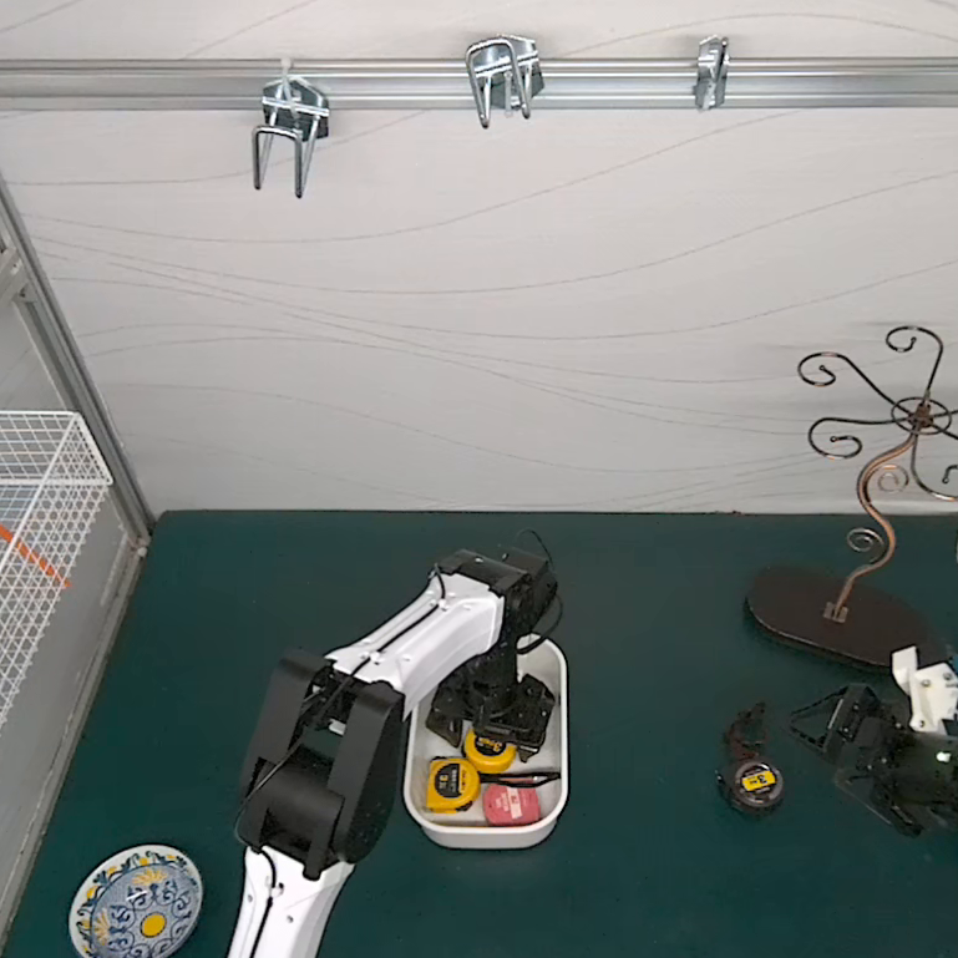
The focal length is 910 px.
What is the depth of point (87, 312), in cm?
101.2
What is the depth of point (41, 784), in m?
1.028
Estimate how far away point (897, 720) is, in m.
0.712
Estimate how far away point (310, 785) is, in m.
0.610
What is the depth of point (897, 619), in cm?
110.8
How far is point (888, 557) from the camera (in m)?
1.014
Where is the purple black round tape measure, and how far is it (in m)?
(759, 781), 0.944 m
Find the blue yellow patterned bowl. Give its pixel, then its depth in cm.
(143, 901), 88.5 cm
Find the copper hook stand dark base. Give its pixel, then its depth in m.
(856, 612), 1.109 m
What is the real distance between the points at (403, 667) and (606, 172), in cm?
57.4
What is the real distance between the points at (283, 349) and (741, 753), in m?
0.701
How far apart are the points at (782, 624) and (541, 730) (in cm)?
35.9
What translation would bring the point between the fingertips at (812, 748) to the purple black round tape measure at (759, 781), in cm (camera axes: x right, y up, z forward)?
-1.4, -5.7, 13.8
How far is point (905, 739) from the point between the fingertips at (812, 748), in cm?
10.5
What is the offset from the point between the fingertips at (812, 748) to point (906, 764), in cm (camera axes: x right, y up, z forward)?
4.0, 0.5, -10.7
